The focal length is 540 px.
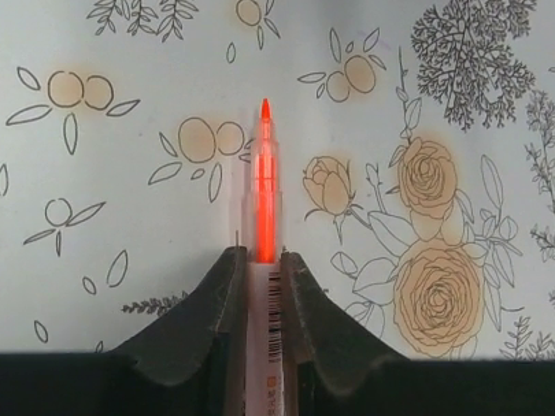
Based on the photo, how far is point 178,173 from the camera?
0.485 ft

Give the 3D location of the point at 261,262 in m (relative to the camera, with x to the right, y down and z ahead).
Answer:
(-0.005, 0.015, 0.148)

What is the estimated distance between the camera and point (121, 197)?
5.54 inches

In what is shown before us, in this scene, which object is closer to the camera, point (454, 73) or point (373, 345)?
point (373, 345)

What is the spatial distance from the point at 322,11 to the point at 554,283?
0.453 feet

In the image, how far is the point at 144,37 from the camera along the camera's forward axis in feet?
0.477

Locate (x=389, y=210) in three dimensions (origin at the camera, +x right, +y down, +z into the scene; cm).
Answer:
(3.7, 0.1, 17.8)

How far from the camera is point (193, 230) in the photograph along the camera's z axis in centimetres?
14.9

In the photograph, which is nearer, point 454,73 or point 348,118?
point 348,118

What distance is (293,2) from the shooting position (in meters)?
0.166

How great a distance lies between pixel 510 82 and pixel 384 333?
0.109 meters

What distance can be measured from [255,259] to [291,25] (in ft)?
0.241

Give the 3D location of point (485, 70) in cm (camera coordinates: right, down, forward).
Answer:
(7.8, -5.2, 20.1)

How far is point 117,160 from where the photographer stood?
0.141m

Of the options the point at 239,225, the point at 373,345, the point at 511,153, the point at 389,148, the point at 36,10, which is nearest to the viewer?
the point at 373,345

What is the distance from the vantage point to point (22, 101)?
131 mm

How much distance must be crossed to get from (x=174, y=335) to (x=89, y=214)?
6.2 centimetres

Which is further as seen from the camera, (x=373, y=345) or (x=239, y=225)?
(x=239, y=225)

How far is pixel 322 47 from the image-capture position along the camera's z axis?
17.0 centimetres

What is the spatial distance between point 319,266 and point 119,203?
0.207 feet

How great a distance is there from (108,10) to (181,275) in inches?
2.92

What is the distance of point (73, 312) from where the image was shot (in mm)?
134

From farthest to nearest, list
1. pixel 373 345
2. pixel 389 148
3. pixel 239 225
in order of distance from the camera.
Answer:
pixel 389 148 > pixel 239 225 > pixel 373 345
